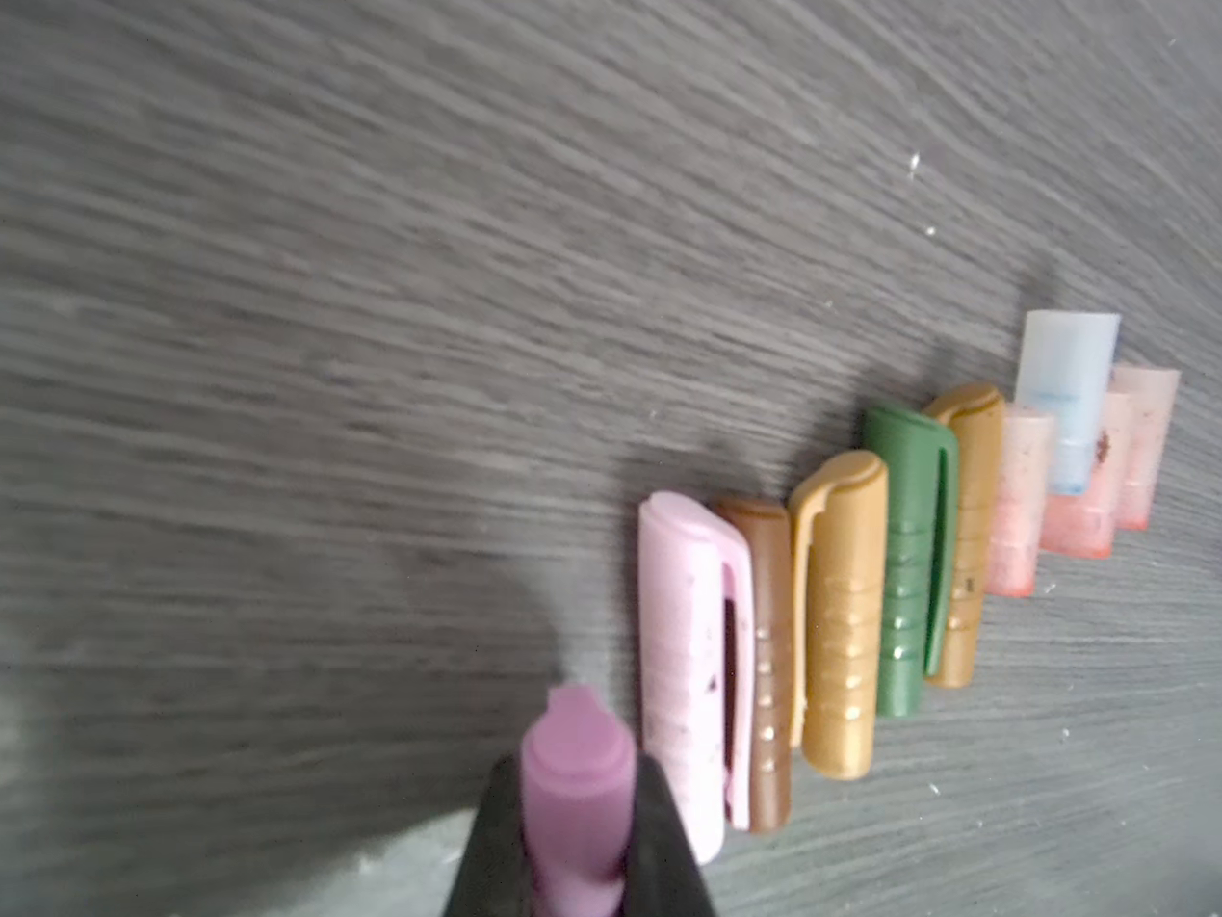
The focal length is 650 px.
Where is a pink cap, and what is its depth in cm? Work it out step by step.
Pixel: (575, 748)
Endpoints: (527, 851), (626, 851)
Span in the image = 626 - 527 = 99 px
True span: about 1.1 cm
Distance from the camera = focal length * true span / span in the image = 650 * 1.1 / 99 = 7.2 cm
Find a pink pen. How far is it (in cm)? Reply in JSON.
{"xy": [690, 547], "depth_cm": 9.4}
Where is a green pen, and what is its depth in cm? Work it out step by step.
Pixel: (902, 435)
Endpoints: (910, 409), (910, 714)
Span in the image = 714 - 409 = 305 px
True span: about 5.7 cm
Distance from the camera = focal length * true span / span in the image = 650 * 5.7 / 305 = 12.1 cm
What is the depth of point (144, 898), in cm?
8.0
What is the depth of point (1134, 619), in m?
0.197
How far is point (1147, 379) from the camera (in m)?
0.146
